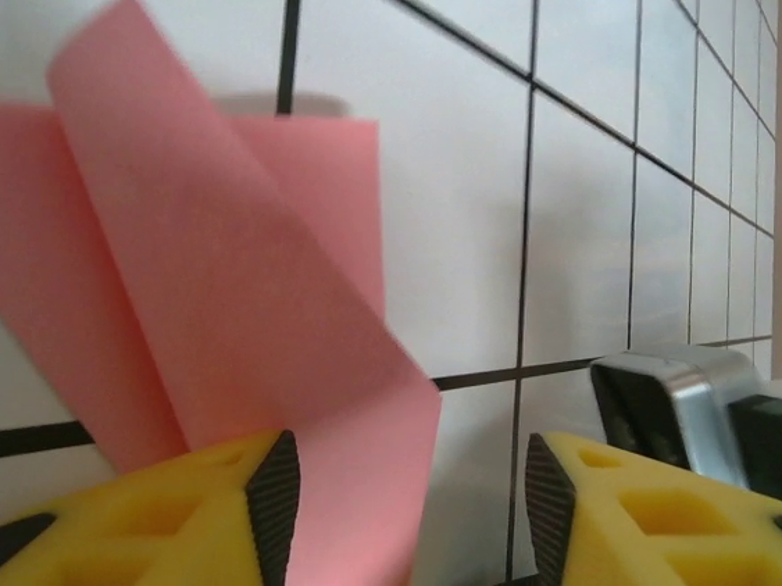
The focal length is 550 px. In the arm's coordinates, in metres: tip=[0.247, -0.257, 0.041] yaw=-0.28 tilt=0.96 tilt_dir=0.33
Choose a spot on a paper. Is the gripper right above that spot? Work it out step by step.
Paper: pixel (240, 281)
Spot straight below the gripper: (316, 428)
Gap right in the image ≈ -0.017 m
Gap up in the image ≈ 0.030 m
Image right, in the arm's axes = (cos(yaw), sin(yaw)) = (cos(-0.28), sin(-0.28)) = (0.961, -0.276)
Image up, in the arm's axes = (-sin(yaw), cos(yaw)) = (0.276, 0.961)
Move = gap right * image right + gap up * image up = -0.017 * (0.961, -0.276) + 0.030 * (0.276, 0.961) = (-0.008, 0.034) m
New position = tip + move = (0.247, -0.257) + (-0.008, 0.034) = (0.239, -0.223) m
Distance to move = sqrt((-0.008)^2 + 0.034^2) = 0.035 m
Lined up (within 0.02 m)? 0.035 >= 0.02, so no
